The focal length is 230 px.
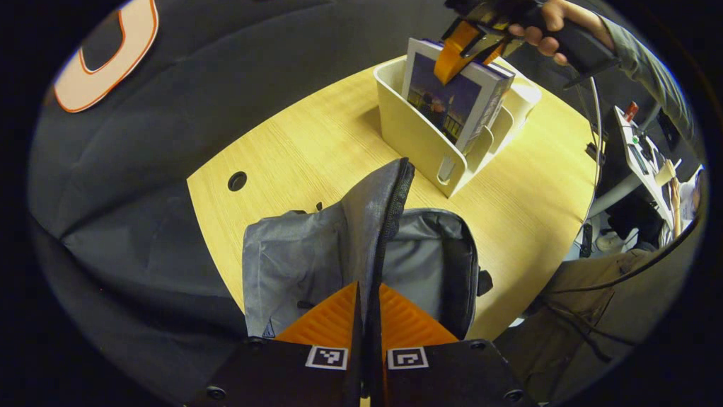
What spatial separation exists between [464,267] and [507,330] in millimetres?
196

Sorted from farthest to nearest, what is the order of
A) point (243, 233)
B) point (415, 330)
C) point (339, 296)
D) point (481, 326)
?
point (243, 233) → point (481, 326) → point (339, 296) → point (415, 330)

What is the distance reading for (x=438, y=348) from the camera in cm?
6.6

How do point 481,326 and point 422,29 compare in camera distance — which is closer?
point 481,326

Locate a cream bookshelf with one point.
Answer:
(418, 139)

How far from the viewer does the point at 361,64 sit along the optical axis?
0.568 meters

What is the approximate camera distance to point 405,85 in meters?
0.322

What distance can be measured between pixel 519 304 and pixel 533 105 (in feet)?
1.563

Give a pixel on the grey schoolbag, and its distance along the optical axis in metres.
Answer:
(308,255), 0.357 metres

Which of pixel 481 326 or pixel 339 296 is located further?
pixel 481 326

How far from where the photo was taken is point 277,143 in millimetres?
515

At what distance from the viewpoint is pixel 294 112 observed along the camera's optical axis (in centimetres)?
55.7

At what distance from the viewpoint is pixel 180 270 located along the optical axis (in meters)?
0.504

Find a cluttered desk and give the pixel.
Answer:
(648, 156)

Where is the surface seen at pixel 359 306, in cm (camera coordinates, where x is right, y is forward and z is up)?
(-0.1, 11.0, -6.3)

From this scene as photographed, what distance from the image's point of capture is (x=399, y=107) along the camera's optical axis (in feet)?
1.120

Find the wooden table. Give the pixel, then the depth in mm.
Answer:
[308,141], 506 mm

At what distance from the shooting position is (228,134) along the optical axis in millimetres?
494

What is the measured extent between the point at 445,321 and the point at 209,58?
0.698m

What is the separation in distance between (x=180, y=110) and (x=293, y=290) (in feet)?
1.584

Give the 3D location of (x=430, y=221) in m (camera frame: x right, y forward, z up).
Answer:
(0.111, 0.353, -0.034)
